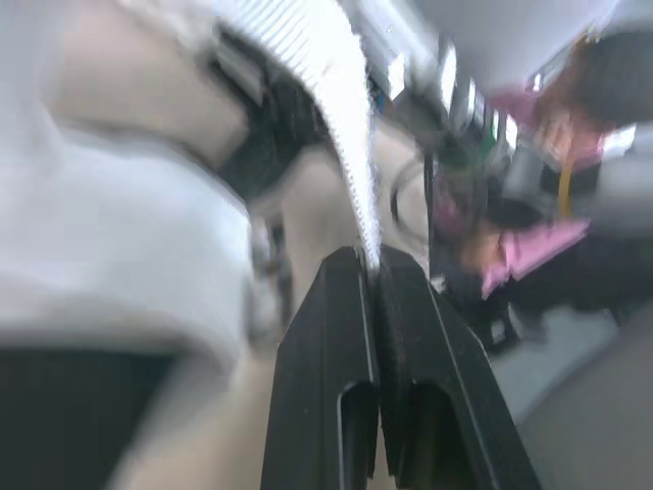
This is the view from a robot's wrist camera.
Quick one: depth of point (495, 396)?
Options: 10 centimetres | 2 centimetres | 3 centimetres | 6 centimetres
6 centimetres
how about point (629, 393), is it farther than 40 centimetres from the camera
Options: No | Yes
No
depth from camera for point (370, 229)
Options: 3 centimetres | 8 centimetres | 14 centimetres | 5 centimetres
8 centimetres
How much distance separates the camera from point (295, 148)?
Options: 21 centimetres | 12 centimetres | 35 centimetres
21 centimetres
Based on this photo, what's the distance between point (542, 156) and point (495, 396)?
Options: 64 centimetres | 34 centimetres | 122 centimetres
34 centimetres
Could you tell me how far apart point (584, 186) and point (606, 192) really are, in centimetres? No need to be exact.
2 centimetres.
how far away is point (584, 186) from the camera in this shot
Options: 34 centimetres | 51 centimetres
34 centimetres
